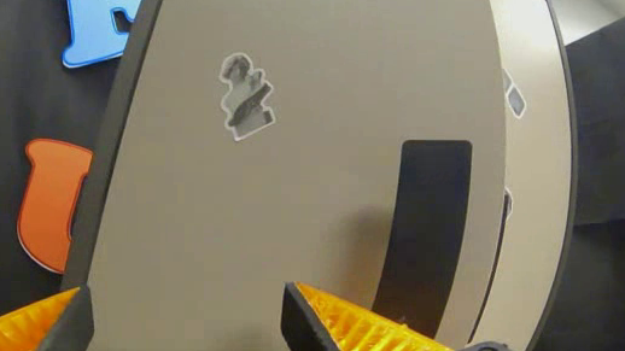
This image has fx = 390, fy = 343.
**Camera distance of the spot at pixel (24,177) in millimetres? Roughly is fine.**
About 603 millimetres.

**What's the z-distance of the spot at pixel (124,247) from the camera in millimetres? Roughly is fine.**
About 225 millimetres.

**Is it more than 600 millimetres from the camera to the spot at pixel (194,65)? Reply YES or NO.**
NO.

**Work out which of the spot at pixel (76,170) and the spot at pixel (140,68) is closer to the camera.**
The spot at pixel (140,68).

